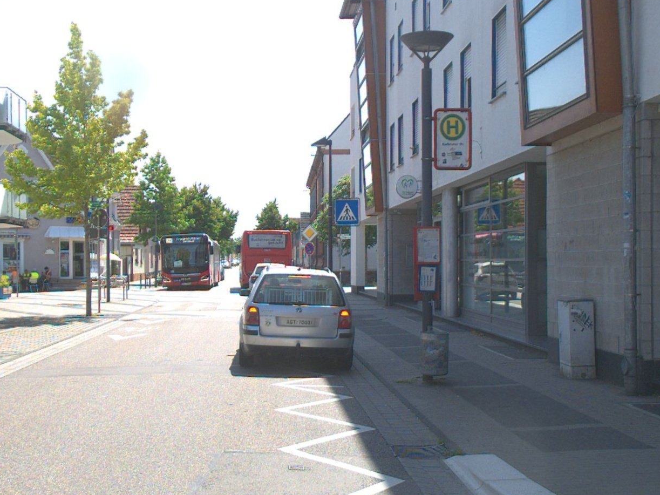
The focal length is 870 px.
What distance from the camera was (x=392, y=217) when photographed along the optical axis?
98.5 ft

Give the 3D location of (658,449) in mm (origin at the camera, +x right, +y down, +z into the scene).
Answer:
(2642, 1554, 7124)

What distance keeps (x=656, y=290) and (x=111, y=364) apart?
7.82 m

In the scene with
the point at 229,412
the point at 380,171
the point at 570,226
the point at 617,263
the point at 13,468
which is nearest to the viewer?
the point at 13,468

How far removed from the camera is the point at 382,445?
24.3 ft

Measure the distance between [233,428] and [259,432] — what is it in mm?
255

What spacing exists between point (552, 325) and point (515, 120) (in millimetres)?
3786

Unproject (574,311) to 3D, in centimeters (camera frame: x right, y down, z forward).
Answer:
(317, 79, 1148)

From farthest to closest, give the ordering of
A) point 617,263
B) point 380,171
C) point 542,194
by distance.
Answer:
point 380,171
point 542,194
point 617,263

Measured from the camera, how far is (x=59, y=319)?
24330mm

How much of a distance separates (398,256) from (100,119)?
36.0 ft

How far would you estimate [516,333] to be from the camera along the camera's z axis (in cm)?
1611

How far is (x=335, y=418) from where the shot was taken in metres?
8.65

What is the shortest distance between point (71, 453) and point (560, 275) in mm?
8284

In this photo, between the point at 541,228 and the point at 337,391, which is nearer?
the point at 337,391

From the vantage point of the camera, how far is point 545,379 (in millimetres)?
11290

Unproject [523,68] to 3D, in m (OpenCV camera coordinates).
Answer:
(2.84, -2.50, 13.01)

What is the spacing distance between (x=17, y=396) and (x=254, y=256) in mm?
32631

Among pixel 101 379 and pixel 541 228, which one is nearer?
pixel 101 379

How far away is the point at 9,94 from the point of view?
2869 centimetres

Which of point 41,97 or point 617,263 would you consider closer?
point 617,263

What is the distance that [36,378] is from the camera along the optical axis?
11.7 m

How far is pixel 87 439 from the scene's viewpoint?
291 inches
